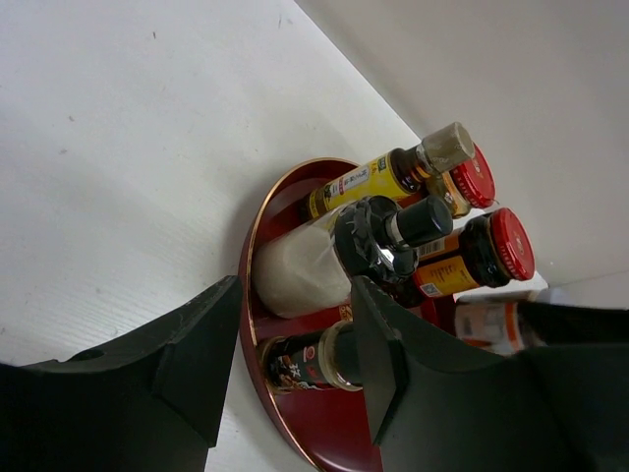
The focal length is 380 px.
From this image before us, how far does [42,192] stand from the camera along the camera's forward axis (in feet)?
0.700

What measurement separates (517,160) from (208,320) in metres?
0.665

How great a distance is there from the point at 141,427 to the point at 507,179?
2.394 feet

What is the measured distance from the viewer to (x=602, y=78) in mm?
497

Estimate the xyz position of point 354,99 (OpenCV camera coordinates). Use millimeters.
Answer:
(61, -185, 499)

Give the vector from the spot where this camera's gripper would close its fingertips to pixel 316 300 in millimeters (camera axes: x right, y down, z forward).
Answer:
(11, 24, 113)

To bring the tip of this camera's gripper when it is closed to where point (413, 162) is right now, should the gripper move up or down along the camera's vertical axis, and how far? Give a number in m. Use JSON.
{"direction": "up", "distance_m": 0.073}

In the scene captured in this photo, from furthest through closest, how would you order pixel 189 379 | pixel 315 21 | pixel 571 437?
pixel 315 21, pixel 189 379, pixel 571 437

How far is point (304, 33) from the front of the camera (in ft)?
1.529

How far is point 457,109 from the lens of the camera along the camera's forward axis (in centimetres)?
58.0

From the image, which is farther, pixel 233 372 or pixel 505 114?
pixel 505 114

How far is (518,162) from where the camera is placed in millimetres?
636

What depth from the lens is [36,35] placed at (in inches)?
9.39

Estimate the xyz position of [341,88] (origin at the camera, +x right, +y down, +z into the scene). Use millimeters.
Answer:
(44, -195, 486)

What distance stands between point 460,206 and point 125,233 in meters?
0.245

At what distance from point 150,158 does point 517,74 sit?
1.633ft

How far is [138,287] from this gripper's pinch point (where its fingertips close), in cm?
13.0

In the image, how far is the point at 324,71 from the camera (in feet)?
1.549

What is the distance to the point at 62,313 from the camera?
202mm

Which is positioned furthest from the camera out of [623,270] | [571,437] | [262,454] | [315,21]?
[623,270]

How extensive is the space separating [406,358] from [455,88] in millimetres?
573

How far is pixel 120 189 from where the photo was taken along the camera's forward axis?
245 mm

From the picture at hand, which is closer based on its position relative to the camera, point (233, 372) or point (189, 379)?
point (189, 379)

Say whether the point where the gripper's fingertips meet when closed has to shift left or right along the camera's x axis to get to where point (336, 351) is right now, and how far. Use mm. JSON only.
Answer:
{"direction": "right", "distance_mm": 21}

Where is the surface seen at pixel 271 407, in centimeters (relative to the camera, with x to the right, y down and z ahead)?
(-2.3, 10.9, 25.0)

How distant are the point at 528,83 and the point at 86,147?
0.551 m

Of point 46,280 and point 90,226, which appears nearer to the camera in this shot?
point 46,280
